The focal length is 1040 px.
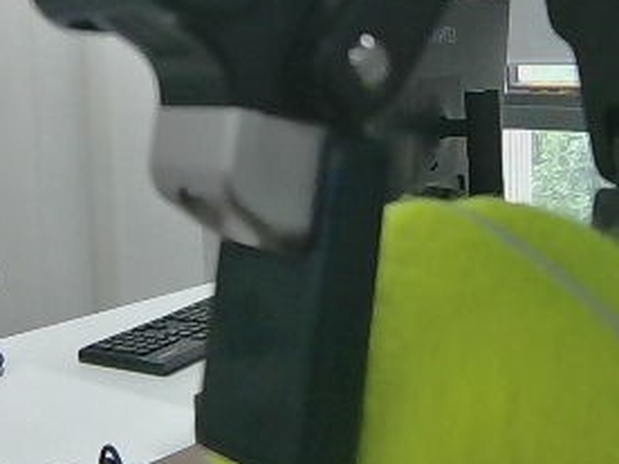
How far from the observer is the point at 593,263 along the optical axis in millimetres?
126

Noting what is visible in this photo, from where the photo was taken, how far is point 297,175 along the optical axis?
10.9 cm

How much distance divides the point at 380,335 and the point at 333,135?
0.02m

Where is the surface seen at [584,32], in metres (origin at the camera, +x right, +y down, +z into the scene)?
(0.047, -0.034, 0.172)

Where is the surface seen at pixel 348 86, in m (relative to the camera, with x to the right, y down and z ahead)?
(0.004, -0.015, 0.107)

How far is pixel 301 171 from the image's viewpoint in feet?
0.36

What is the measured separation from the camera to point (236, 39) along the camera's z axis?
0.10m

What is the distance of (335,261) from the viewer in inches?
4.36

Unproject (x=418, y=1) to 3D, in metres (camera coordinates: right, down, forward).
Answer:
(0.012, -0.025, 0.112)

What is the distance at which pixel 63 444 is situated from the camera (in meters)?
1.07

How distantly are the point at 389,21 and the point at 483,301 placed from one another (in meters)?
0.03

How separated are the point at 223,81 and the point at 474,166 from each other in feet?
3.63

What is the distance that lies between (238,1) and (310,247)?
2.7cm

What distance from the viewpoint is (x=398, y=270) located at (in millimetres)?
122

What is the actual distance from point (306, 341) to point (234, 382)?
1.2 centimetres

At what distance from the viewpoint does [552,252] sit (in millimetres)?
125

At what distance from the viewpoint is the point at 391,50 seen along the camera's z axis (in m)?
0.11

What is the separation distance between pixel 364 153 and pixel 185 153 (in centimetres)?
1.9
